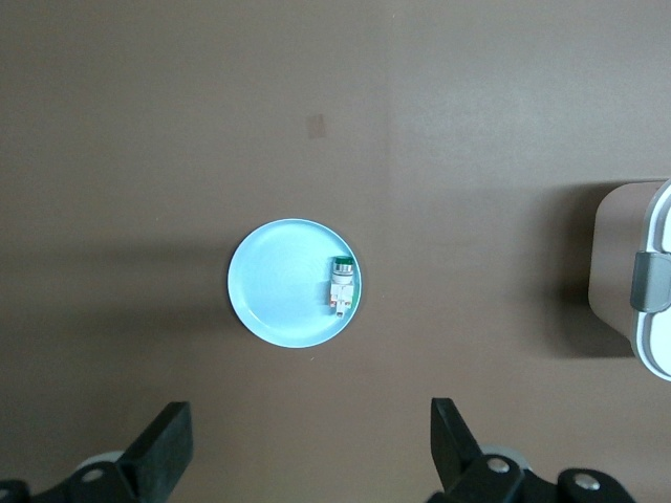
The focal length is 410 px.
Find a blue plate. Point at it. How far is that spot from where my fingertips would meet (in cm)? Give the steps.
Where the fingertips would meet: pixel (313, 409), depth: about 16.4 cm
Blue plate: pixel (283, 262), depth: about 57.2 cm
Ahead = object depth - fingertip depth = 57.2 - 16.4 = 40.8 cm
Right of the fingertips: about -6.7 cm
Down from the fingertips: about -5.3 cm
Total distance = sqrt(ahead^2 + right^2 + down^2) = sqrt(40.8^2 + (-6.7)^2 + (-5.3)^2) = 41.7 cm
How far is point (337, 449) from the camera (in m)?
0.631
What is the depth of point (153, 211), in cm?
56.0
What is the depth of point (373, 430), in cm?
62.4
